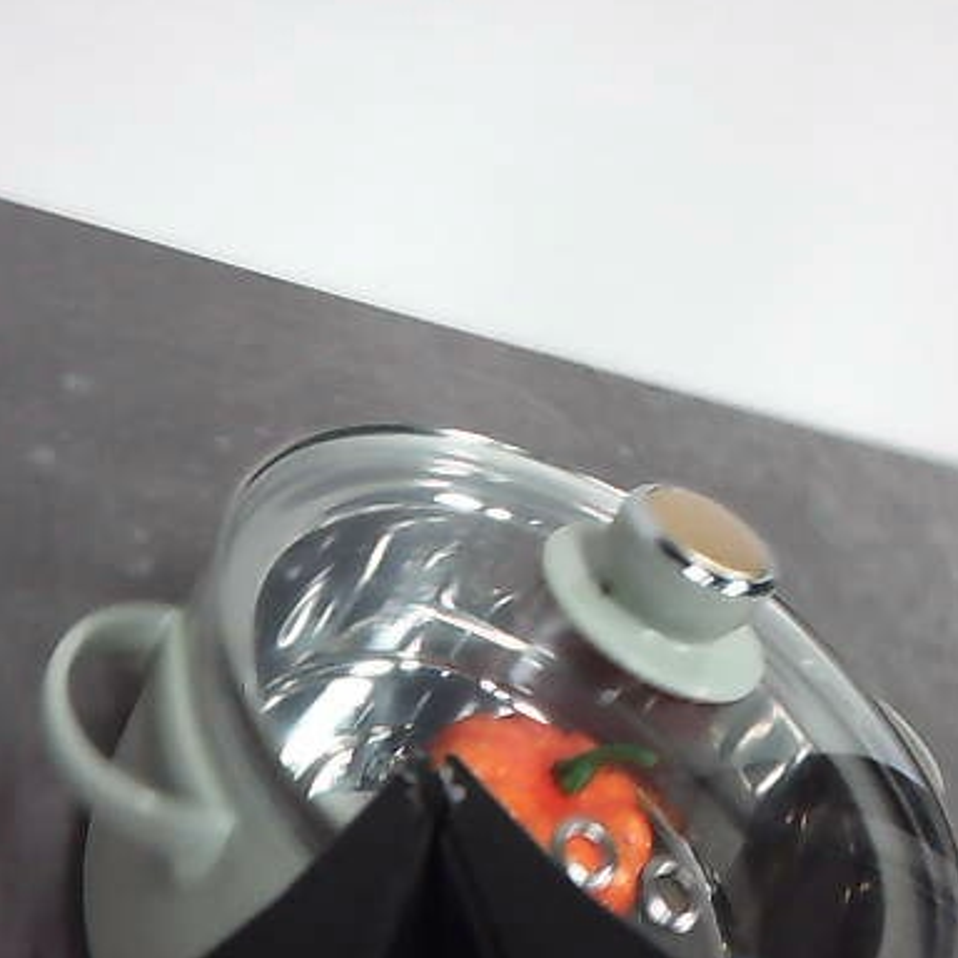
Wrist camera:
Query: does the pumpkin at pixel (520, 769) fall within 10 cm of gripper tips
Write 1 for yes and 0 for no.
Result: 0
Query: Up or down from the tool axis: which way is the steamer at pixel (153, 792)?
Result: Down.
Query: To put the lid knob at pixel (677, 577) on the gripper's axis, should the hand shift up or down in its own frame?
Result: Down.
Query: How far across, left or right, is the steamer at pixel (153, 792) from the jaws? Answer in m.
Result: Left by 0.06 m.
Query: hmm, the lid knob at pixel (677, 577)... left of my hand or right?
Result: Right.
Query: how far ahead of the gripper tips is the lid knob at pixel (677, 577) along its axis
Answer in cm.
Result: 15 cm.
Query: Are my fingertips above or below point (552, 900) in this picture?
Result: Above.
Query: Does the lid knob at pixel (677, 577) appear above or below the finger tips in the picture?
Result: Above.
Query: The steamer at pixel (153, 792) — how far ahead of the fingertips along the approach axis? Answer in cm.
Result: 11 cm.
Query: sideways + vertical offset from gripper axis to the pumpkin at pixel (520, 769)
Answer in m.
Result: Right by 0.03 m; down by 0.12 m.
